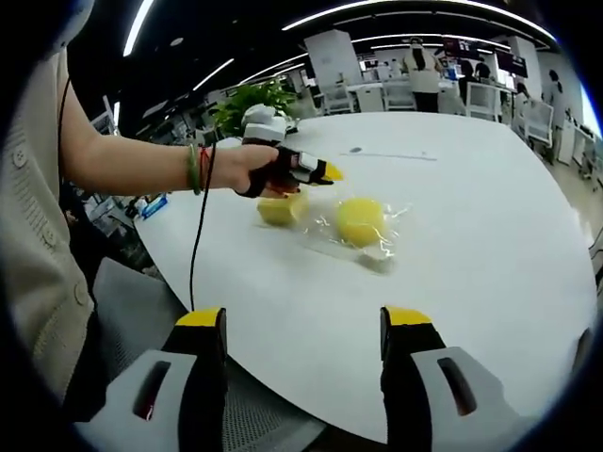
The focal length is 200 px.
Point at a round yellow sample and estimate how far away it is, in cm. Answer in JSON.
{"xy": [361, 223], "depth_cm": 28.4}
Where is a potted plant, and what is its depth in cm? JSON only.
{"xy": [270, 94], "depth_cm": 70.6}
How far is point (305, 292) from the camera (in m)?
0.268
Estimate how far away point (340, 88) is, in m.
2.778
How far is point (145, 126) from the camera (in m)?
3.936
